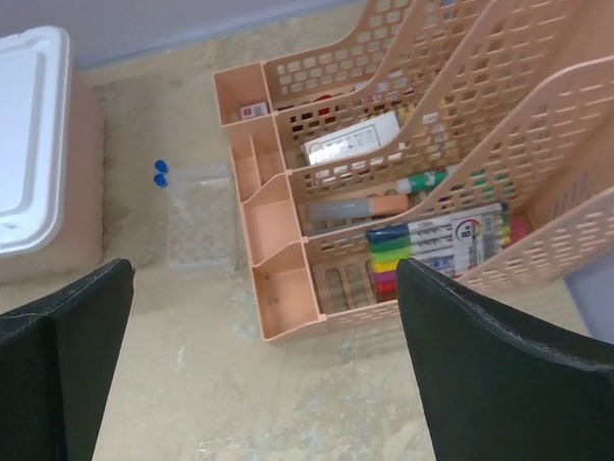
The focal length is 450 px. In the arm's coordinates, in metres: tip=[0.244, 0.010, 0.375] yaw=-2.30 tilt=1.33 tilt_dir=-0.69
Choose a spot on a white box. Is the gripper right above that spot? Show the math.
White box: pixel (350, 138)
Where the gripper would land: (319, 378)
Error right in the picture ~ 0.051 m
Error up in the picture ~ 0.261 m
Picture right, in the arm's axes = (cos(yaw), sin(yaw)) = (cos(-2.30), sin(-2.30)) = (-0.666, -0.746)
Picture up, in the arm's axes = (-sin(yaw), cos(yaw)) = (0.746, -0.666)
Move = error right * picture right + error up * picture up = 0.051 * (-0.666, -0.746) + 0.261 * (0.746, -0.666) = (0.161, -0.212) m
Goal = tip + move = (0.244, 0.010) + (0.161, -0.212) = (0.405, -0.202) m
Distance to move = sqrt(0.161**2 + (-0.212)**2) = 0.266 m
Lined up (within 0.02 m)? 0.266 >= 0.02, so no
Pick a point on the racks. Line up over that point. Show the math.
Racks: pixel (440, 103)
Where the gripper would land: (319, 378)
Error right in the picture ~ 0.135 m
Error up in the picture ~ 0.235 m
Picture right, in the arm's axes = (cos(yaw), sin(yaw)) = (cos(-2.30), sin(-2.30)) = (-0.666, -0.746)
Picture up, in the arm's axes = (-sin(yaw), cos(yaw)) = (0.746, -0.666)
Move = error right * picture right + error up * picture up = 0.135 * (-0.666, -0.746) + 0.235 * (0.746, -0.666) = (0.085, -0.257) m
Goal = tip + move = (0.244, 0.010) + (0.085, -0.257) = (0.329, -0.247) m
Distance to move = sqrt(0.085**2 + (-0.257)**2) = 0.271 m
Lined up to begin with (within 0.02 m)? 0.271 >= 0.02, so no
